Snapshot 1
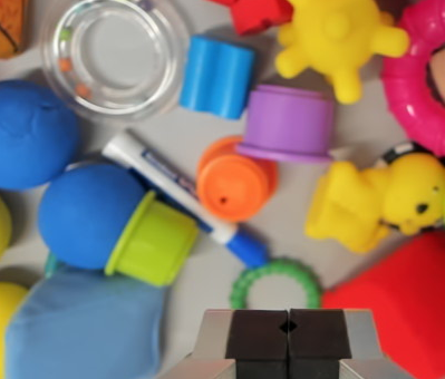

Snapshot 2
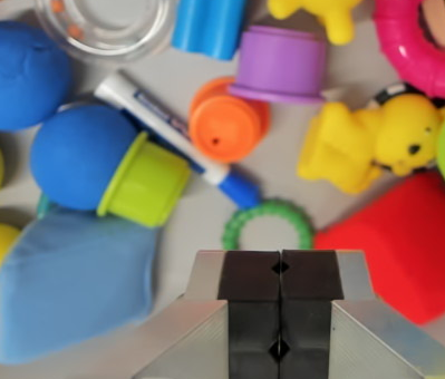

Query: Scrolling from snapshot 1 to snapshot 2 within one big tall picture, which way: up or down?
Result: Down
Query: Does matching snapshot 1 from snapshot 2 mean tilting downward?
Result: No
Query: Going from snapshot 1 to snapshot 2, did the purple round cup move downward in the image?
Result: No
